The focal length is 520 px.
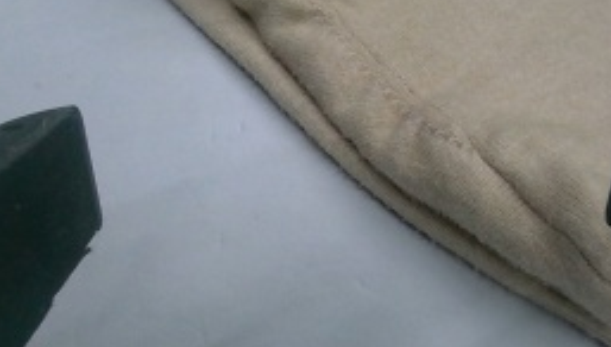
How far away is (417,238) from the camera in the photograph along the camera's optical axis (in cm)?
13.9

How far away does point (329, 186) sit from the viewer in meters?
0.148

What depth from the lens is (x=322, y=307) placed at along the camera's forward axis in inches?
4.98

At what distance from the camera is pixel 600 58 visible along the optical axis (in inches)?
7.64

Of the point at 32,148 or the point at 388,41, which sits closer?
the point at 32,148

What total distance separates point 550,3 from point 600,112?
0.205ft

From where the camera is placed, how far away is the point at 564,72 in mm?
186

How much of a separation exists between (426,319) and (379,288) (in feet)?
0.044

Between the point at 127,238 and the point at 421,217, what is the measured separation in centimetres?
7.8

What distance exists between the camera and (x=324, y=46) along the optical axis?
16.6 cm

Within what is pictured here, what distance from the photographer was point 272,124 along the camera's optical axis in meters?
0.161

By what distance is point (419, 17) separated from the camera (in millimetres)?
189

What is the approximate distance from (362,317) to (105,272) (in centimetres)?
6.3

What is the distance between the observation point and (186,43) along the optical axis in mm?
180

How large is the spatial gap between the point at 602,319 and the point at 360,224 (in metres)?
0.064

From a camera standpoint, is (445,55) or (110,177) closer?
(110,177)

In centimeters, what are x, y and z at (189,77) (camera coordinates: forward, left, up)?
(17.0, 3.8, 3.2)

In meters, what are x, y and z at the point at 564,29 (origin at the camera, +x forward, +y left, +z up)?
(0.201, -0.105, 0.058)

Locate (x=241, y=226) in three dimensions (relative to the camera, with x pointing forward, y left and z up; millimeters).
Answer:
(139, 17, -14)

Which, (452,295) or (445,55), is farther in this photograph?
(445,55)

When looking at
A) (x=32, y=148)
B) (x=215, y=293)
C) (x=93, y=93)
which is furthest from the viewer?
(x=93, y=93)

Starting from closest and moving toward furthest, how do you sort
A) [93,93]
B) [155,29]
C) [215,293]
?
1. [215,293]
2. [93,93]
3. [155,29]

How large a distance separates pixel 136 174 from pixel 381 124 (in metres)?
0.070
